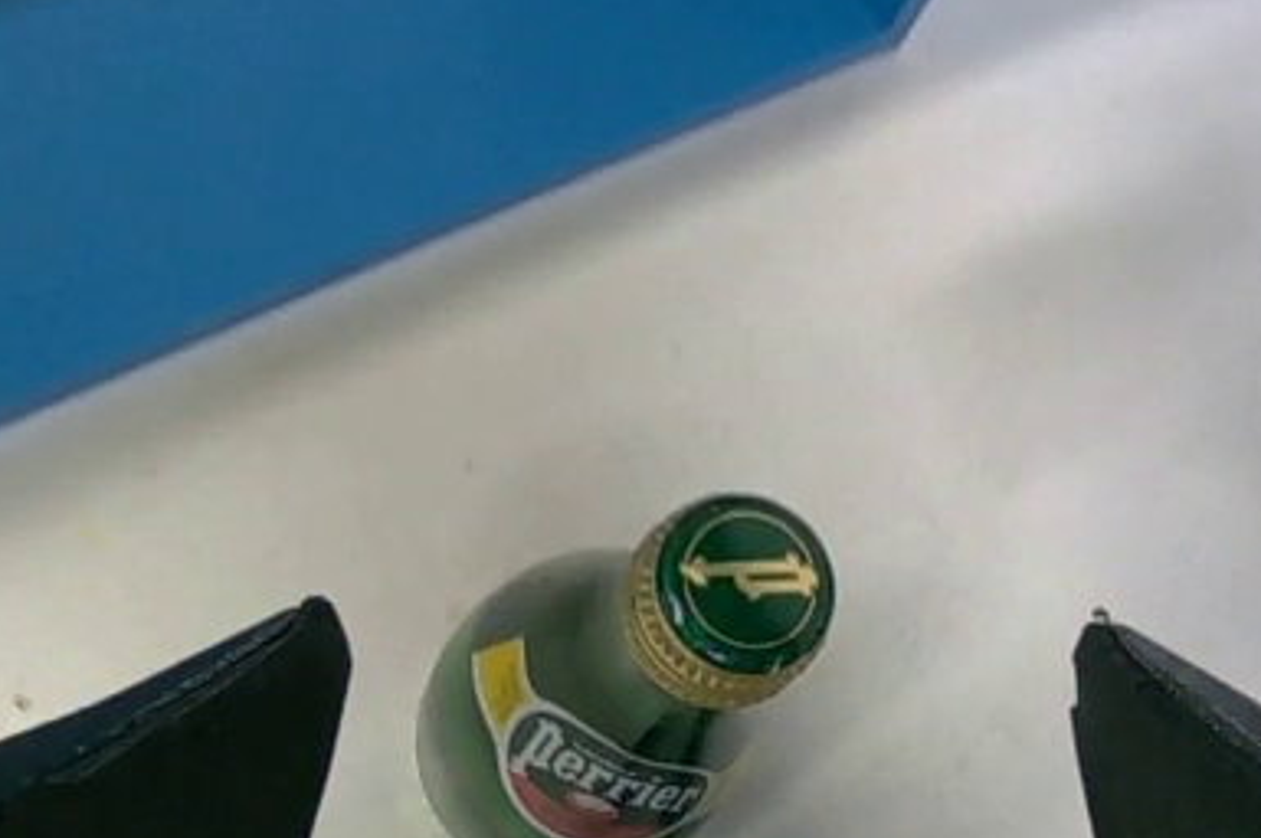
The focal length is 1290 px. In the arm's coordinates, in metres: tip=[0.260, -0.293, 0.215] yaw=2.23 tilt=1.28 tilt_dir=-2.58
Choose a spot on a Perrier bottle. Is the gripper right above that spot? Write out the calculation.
Perrier bottle: pixel (574, 754)
Spot straight below the gripper: (643, 699)
Gap right in the picture ≈ -0.001 m
Gap up in the picture ≈ 0.000 m
Picture right, in the arm's axes = (cos(yaw), sin(yaw)) = (cos(2.23), sin(2.23)) = (-0.612, 0.790)
Picture up, in the arm's axes = (-sin(yaw), cos(yaw)) = (-0.790, -0.612)
Move = gap right × picture right + gap up × picture up = -0.001 × (-0.612, 0.790) + 0.000 × (-0.790, -0.612) = (0.001, -0.001) m
Goal = tip + move = (0.260, -0.293) + (0.001, -0.001) = (0.261, -0.294) m
Length of the move = √(0.001² + (-0.001)²) = 0.001 m
Lined up (within 0.02 m)? 0.001 < 0.02, so yes
